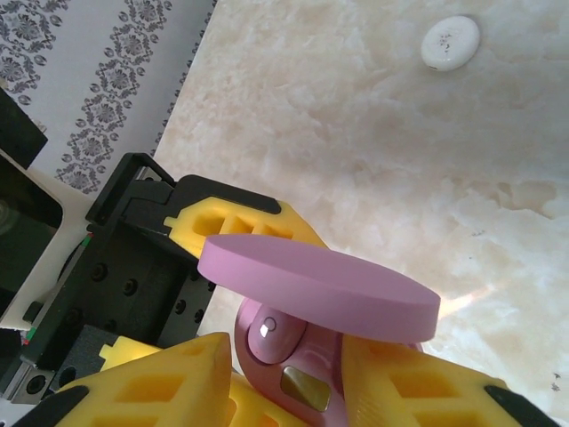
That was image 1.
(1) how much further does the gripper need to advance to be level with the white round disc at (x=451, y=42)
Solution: Approximately 280 millimetres
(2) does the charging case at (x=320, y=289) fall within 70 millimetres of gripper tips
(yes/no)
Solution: Yes
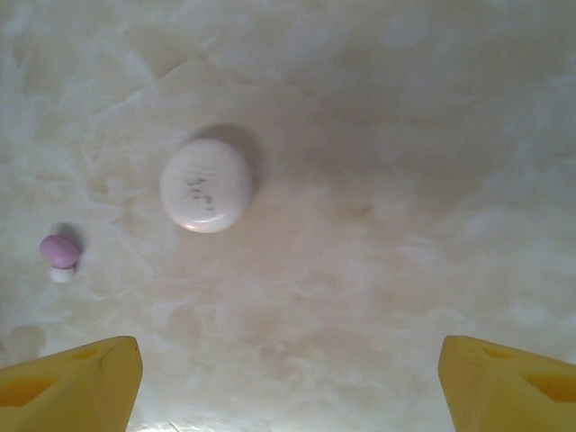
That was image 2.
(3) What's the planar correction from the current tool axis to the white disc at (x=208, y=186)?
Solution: Left by 42 millimetres; up by 8 millimetres
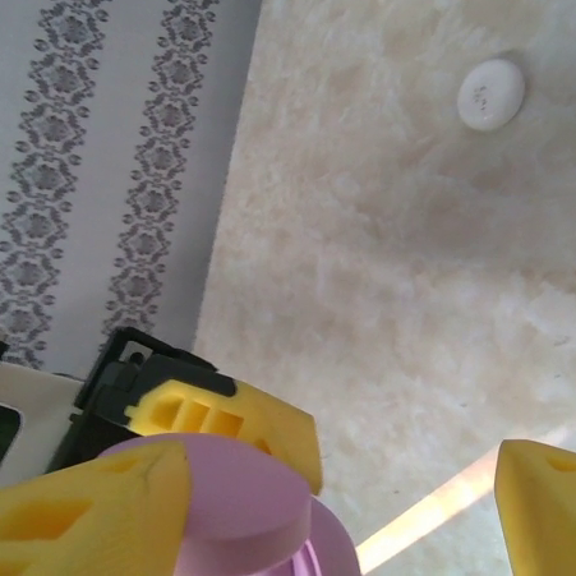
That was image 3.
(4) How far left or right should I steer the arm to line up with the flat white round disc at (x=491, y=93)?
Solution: Right by 105 millimetres
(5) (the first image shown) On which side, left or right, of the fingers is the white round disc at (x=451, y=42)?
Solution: Right
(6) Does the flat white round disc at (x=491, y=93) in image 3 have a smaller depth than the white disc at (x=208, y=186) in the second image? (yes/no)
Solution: No
